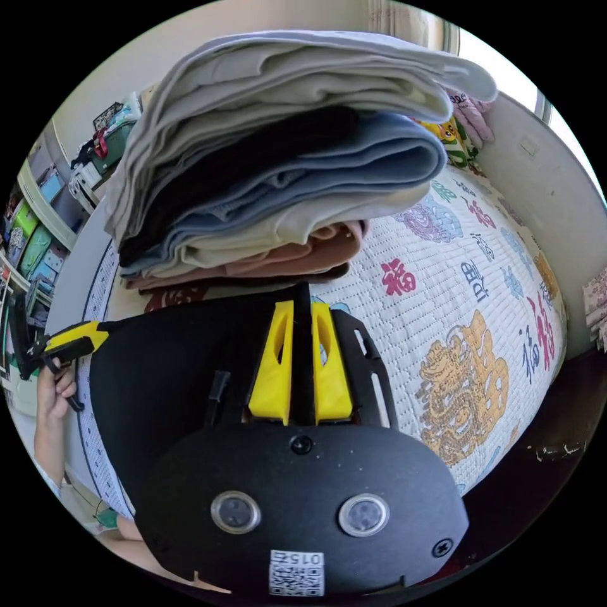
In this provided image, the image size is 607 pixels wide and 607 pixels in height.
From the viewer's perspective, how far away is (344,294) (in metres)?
0.161

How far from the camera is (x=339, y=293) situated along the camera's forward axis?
161mm

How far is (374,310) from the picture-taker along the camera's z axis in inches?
6.13

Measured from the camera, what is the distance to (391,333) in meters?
0.148

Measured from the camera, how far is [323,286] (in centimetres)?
16.4
